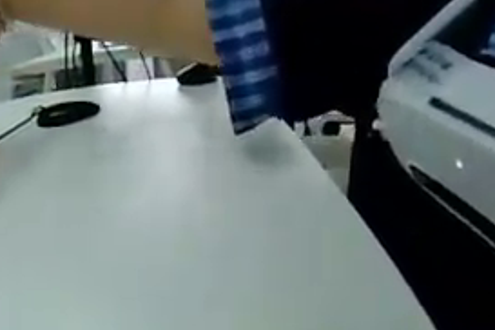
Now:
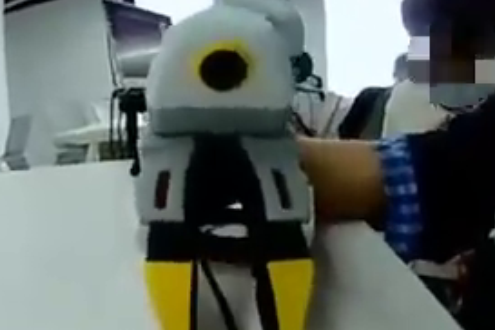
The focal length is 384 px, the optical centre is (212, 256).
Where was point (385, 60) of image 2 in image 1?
out of view
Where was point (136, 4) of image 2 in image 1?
out of view
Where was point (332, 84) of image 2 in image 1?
hidden
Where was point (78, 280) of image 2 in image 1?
[42, 204]
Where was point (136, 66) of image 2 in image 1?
out of view
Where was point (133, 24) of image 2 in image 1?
out of view
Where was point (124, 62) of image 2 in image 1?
out of view
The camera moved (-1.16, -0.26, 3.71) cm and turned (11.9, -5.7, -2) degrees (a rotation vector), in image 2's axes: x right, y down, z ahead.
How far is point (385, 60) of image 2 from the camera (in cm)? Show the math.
In image 1: out of view, so can't triangulate
Depth by eye ≈ 405.0 cm
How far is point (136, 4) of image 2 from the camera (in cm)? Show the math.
In image 1: out of view, so can't triangulate
Depth by eye ≈ 90.5 cm
